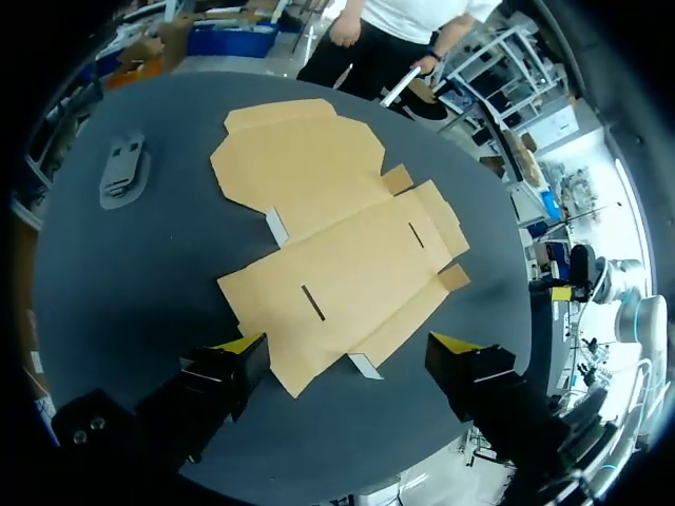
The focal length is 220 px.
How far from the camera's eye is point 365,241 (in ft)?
0.95

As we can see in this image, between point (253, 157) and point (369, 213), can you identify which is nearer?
point (253, 157)

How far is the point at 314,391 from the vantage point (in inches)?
8.53

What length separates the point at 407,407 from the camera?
264 millimetres

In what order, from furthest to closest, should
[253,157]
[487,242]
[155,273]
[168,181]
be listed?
[487,242] > [253,157] > [168,181] > [155,273]

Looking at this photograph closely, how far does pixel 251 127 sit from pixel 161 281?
23.4 centimetres

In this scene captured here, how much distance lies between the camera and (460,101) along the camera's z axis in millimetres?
2094

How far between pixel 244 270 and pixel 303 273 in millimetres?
66

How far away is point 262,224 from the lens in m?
0.23

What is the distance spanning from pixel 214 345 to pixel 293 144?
27.1 centimetres

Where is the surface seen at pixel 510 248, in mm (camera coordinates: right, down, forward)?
(488, -36, 529)

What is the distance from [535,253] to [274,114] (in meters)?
3.81

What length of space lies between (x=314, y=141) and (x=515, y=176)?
1305 mm

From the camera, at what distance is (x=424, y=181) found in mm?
386

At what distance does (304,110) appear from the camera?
0.30 m

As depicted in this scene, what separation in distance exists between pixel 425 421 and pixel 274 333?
0.914ft

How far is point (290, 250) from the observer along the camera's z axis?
24.3 centimetres

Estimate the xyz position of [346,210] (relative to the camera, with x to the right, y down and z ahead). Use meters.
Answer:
(0.000, -0.066, 0.289)

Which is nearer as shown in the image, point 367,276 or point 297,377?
point 297,377

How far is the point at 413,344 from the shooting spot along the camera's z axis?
0.29m

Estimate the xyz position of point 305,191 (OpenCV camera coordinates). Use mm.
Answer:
(-52, -87, 268)

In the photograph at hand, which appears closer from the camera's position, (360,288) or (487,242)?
(360,288)

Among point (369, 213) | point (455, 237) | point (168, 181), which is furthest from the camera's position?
point (455, 237)
